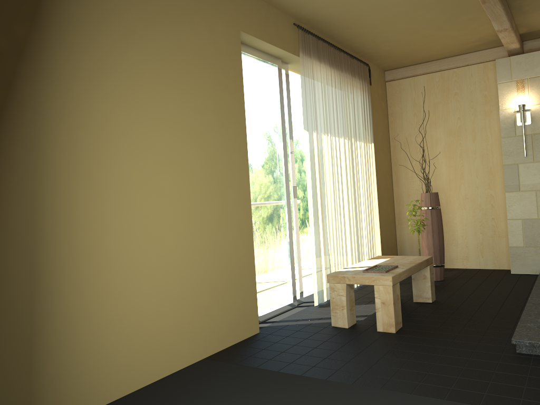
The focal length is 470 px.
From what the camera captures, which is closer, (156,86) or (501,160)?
(156,86)

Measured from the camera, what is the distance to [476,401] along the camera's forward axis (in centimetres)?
217

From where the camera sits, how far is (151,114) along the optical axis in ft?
9.13

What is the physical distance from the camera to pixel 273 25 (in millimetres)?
4004

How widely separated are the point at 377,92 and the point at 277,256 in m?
2.99

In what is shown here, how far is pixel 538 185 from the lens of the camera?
5.09m

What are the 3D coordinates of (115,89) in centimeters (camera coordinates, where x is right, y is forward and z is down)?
(-85, 258, -58)

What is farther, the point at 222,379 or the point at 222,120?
the point at 222,120

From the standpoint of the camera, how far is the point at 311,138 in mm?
4385

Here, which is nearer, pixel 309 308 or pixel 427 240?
pixel 309 308

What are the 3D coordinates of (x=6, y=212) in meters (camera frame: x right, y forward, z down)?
(-1.15, 2.05, 0.07)

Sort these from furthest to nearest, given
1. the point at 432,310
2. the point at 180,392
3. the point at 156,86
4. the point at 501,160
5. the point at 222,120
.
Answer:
the point at 501,160 → the point at 432,310 → the point at 222,120 → the point at 156,86 → the point at 180,392

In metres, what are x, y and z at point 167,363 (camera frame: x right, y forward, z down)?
(-0.61, 2.77, 0.99)

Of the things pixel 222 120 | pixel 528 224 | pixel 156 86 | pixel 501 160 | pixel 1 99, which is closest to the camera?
pixel 1 99

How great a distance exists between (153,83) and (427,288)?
2.90 meters

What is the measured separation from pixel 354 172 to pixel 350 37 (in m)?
1.43

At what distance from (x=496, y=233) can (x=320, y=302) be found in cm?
265

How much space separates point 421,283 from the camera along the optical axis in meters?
4.17

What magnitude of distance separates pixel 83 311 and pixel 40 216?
0.52 metres

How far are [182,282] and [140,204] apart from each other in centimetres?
58

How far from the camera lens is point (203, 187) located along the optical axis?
3.13 meters

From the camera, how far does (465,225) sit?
5815 millimetres

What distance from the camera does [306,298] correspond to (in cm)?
469
